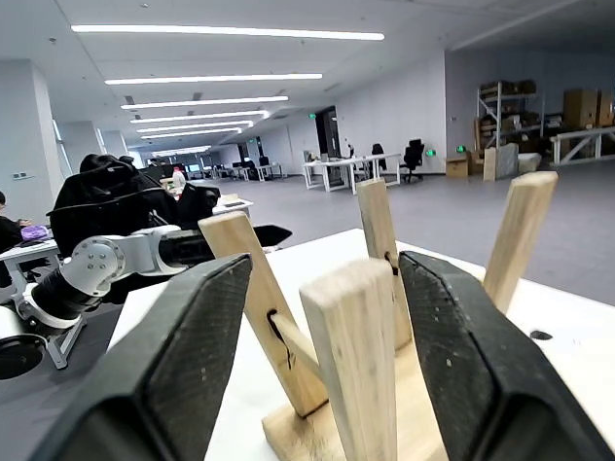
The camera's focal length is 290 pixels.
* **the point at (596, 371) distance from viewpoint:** 29.6 cm
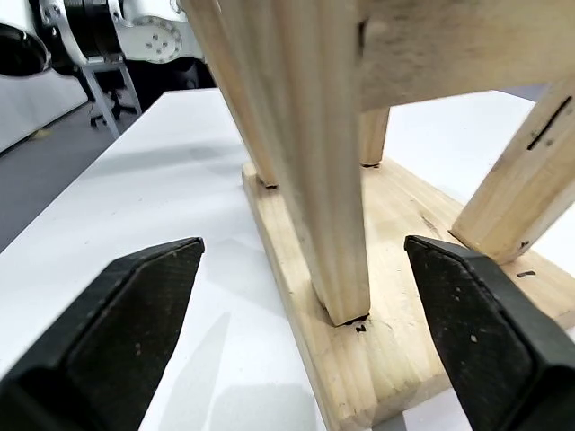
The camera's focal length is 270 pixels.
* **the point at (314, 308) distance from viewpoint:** 12.7 cm
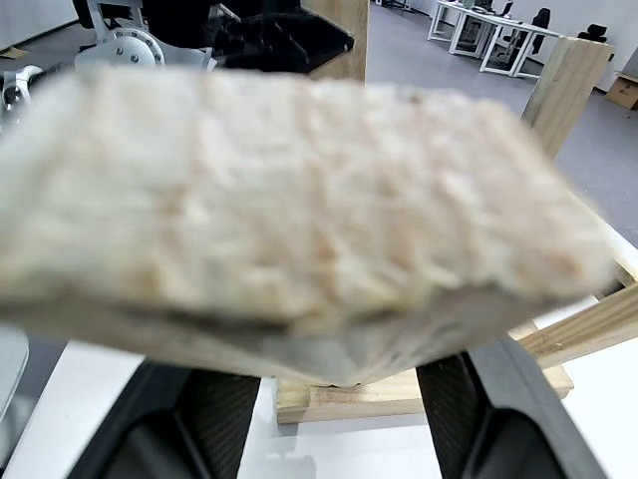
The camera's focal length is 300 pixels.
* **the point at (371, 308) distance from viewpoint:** 3.6 cm
